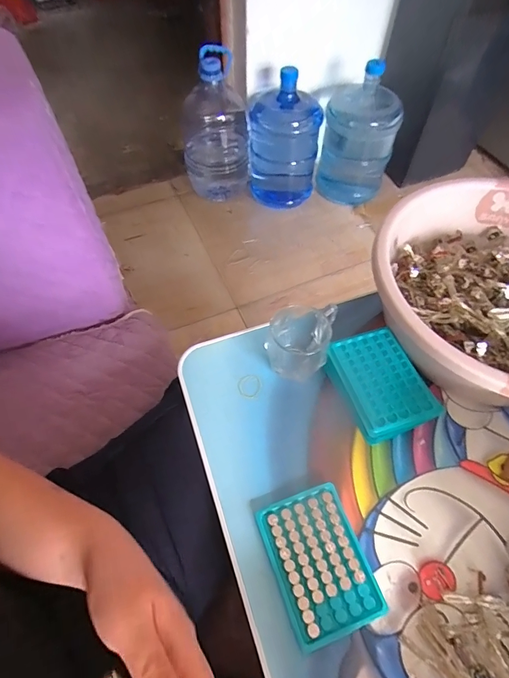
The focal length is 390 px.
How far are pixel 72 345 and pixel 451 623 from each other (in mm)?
615

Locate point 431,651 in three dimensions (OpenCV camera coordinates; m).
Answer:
(0.165, 0.290, 0.358)

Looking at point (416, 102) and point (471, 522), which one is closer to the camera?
point (471, 522)

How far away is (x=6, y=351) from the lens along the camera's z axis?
2.051 ft

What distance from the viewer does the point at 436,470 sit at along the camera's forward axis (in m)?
0.457

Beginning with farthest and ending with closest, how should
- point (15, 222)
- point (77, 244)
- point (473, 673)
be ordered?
point (77, 244) → point (15, 222) → point (473, 673)

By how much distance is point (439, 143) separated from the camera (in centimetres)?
144.7

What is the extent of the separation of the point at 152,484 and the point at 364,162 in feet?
4.254

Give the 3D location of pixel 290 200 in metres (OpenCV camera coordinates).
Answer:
(0.134, -0.510, 1.422)

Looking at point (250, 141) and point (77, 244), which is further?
point (250, 141)

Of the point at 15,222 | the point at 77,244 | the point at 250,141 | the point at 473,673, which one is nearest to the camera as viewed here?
the point at 473,673

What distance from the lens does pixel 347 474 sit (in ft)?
1.473

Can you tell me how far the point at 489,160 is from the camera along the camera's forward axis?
5.284 ft

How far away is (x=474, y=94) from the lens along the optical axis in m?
1.322

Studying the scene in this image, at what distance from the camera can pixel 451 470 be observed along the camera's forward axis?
455 millimetres

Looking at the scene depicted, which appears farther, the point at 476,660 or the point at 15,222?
the point at 15,222

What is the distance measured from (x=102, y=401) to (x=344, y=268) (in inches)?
36.78

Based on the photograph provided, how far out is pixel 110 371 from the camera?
60.2cm

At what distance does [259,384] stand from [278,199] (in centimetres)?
110.5

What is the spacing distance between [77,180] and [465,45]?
127.5 cm

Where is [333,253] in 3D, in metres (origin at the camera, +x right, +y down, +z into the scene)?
(0.267, -0.289, 1.305)

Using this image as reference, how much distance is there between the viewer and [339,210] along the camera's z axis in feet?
4.638

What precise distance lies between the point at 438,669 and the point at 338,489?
0.173 meters
